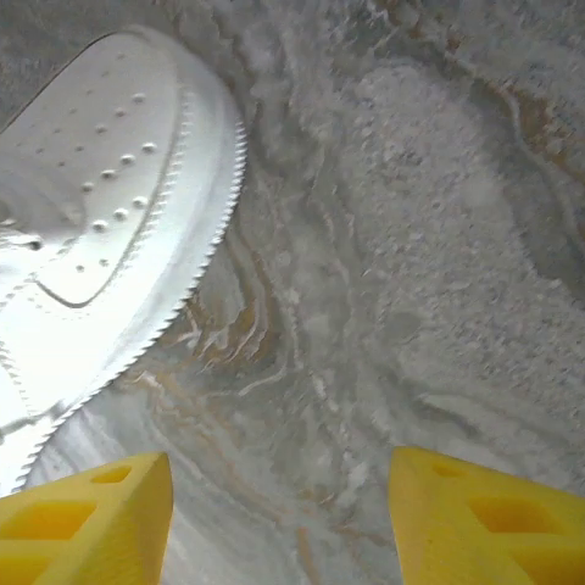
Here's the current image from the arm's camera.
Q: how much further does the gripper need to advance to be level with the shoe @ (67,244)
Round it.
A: The shoe @ (67,244): 5 centimetres.
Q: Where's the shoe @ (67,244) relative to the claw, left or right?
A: Left for the shoe @ (67,244).
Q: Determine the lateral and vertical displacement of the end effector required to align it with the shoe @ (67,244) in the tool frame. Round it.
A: The gripper should go 6 centimetres left and 3 centimetres up.
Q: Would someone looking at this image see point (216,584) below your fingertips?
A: Yes.
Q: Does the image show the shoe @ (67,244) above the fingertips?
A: Yes.
